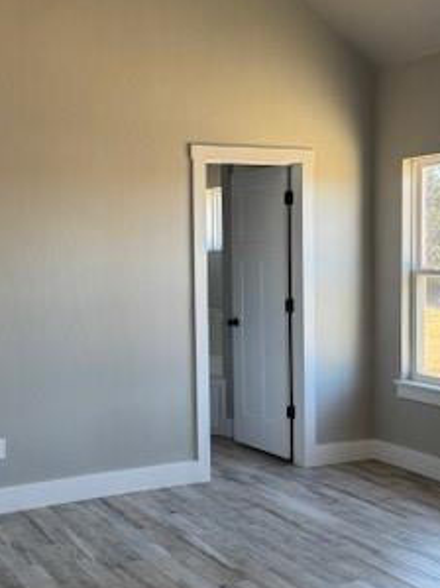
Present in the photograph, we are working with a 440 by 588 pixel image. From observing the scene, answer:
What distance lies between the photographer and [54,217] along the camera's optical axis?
16.3ft

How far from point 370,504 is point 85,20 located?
11.3ft

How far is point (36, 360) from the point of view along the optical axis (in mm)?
4958

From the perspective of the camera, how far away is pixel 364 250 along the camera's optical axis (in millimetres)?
6110

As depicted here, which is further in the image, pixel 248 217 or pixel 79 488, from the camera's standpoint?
pixel 248 217

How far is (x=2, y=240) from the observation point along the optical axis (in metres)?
4.83

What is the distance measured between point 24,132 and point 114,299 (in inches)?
45.5

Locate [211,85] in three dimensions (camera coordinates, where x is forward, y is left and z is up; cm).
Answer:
(544, 6, 137)

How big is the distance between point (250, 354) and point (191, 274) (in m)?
1.28

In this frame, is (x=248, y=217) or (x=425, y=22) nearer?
(x=425, y=22)

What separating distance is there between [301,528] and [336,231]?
224 cm

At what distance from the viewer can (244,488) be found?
17.8 ft

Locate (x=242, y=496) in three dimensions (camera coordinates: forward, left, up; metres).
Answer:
(5.25, -0.14, -1.29)

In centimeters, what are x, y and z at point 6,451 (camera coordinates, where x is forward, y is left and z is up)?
(489, 127, -94)

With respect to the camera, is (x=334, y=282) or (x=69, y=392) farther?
(x=334, y=282)

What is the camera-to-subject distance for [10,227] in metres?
4.85

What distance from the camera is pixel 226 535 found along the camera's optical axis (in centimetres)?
454

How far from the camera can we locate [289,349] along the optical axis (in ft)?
19.7

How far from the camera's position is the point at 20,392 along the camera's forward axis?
492cm

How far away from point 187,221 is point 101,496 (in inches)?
72.6

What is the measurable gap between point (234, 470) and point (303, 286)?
1.40 metres
